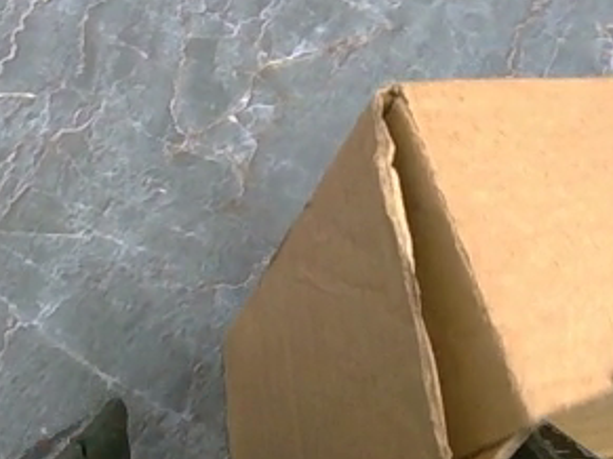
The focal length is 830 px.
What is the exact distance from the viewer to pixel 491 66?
0.841 feet

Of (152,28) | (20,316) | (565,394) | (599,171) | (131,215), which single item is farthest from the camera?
(152,28)

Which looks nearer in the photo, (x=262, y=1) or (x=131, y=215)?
(x=131, y=215)

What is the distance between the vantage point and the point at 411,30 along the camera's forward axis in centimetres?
25.3

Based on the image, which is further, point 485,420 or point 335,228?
point 335,228

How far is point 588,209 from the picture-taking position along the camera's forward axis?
11.1 cm

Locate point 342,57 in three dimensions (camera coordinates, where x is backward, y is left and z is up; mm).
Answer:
(-239, -10, 48)

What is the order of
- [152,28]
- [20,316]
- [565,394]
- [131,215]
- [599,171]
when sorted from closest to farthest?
[565,394] < [599,171] < [20,316] < [131,215] < [152,28]

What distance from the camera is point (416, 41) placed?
9.91 inches

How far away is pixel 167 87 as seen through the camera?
0.704ft

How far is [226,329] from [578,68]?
153 millimetres

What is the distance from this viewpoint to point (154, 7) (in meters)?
0.226

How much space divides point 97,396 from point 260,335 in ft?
0.130

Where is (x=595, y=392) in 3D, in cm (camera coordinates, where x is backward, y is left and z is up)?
(-9.4, -3.4, -1.9)

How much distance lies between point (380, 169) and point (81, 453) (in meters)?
0.058

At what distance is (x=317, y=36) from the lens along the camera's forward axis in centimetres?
24.0

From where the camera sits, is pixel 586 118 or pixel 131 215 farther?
pixel 131 215

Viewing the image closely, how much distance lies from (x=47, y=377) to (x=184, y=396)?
0.094 ft

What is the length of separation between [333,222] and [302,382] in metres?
0.029

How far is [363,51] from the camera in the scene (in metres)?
0.242

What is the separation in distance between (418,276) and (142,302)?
0.093 m

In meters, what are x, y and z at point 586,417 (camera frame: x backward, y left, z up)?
(-0.201, -0.070, -0.047)

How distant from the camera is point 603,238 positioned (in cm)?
10.9
